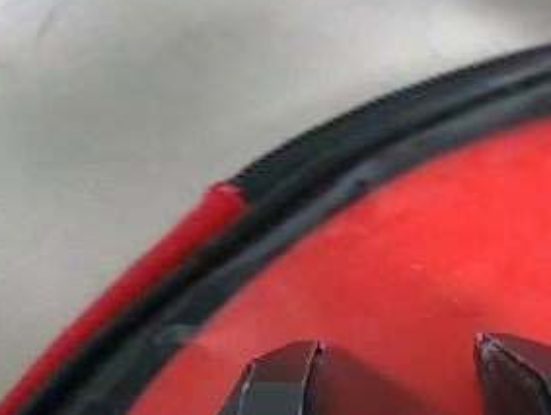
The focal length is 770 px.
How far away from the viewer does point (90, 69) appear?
6.27 inches

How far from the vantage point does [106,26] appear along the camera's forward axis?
166mm

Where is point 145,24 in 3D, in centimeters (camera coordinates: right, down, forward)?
(-2.7, -3.8, 16.6)

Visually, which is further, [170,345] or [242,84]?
[242,84]

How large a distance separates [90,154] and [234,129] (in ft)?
0.09

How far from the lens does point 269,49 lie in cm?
15.9

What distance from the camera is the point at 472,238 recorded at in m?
0.12

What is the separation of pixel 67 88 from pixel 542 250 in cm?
9.6

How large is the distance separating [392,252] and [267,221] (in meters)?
0.02

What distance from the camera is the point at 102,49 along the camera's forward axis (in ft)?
0.53

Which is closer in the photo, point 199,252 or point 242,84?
point 199,252

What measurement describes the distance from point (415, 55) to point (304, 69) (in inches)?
0.86

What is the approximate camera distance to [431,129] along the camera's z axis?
12.8cm

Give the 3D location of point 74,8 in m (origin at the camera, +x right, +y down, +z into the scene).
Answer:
(-0.043, -0.042, 0.170)

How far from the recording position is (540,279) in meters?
0.11

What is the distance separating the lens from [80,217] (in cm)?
13.5

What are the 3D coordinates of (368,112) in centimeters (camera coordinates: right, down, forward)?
(1.7, -1.7, 13.7)

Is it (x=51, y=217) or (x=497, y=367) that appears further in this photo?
(x=51, y=217)

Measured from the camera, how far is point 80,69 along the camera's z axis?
15.9 cm

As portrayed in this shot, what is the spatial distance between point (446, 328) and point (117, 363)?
46 mm

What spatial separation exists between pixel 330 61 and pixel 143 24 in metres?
0.04
